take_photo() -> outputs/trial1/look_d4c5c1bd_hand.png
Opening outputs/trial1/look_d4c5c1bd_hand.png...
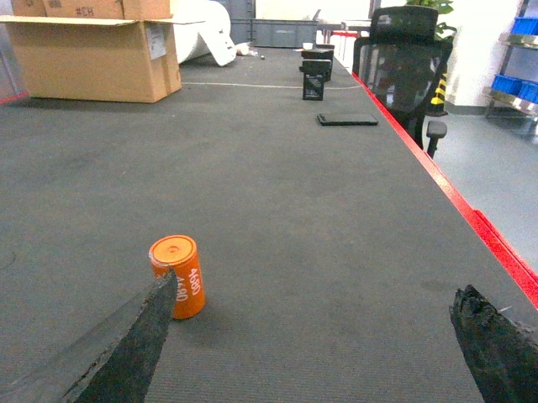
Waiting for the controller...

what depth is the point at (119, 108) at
From the viewpoint of this photo, the point at (119, 108) is 1.089 meters away.
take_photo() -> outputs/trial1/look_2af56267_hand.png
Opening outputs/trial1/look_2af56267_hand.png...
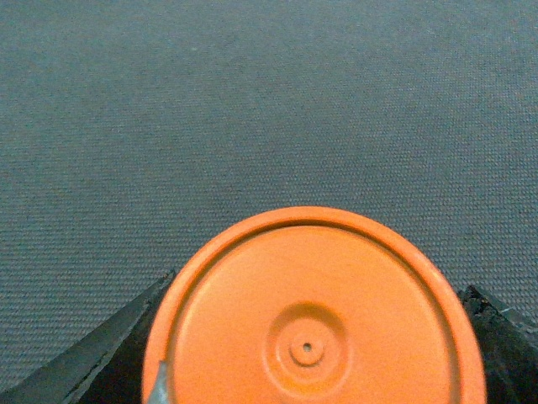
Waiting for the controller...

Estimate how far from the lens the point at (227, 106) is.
The distance between the lens and the point at (227, 106) is 0.204 meters.
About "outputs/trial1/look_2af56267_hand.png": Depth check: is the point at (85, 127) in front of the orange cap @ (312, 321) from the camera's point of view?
No
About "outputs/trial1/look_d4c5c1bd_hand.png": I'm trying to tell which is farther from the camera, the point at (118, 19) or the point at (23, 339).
Between the point at (118, 19) and the point at (23, 339), the object deeper in the scene is the point at (118, 19).
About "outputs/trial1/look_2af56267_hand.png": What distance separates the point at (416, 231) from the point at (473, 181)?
Going straight from the point at (416, 231) to the point at (473, 181) covers 0.043 meters.
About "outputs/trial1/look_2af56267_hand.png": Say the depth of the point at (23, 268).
The z-distance from the camera to the point at (23, 268) is 0.148 meters.
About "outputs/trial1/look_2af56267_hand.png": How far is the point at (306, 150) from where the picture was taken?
The point at (306, 150) sits 0.178 meters from the camera.
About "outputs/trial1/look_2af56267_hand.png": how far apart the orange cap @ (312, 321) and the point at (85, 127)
Measured point to point, the orange cap @ (312, 321) and the point at (85, 127) are 0.196 meters apart.
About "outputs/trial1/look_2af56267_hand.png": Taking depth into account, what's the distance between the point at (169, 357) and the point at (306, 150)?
A straight line from the point at (169, 357) to the point at (306, 150) would be 0.133 meters long.
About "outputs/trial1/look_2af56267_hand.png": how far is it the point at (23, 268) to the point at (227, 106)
The distance from the point at (23, 268) to the point at (227, 106) is 0.133 meters.
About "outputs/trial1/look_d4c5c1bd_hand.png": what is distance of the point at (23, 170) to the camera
By my estimate, the point at (23, 170) is 0.680 meters from the camera.
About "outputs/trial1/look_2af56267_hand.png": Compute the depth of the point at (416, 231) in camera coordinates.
Along the camera's viewing axis, the point at (416, 231) is 0.146 meters out.
